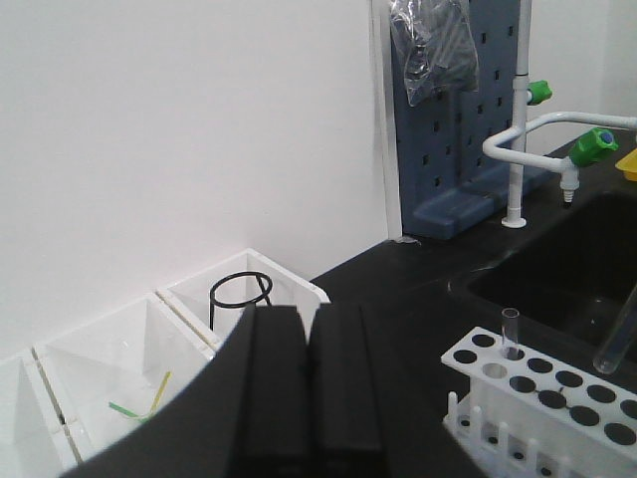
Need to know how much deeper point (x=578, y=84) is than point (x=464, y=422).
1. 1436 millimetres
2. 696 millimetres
2
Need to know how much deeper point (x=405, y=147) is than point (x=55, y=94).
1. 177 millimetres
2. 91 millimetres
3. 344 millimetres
3
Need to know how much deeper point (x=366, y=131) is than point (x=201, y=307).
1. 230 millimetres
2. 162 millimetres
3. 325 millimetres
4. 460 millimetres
2
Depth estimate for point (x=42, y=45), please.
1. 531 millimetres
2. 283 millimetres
1
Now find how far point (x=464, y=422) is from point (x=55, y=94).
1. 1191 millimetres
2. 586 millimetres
2
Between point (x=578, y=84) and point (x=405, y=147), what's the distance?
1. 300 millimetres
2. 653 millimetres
2
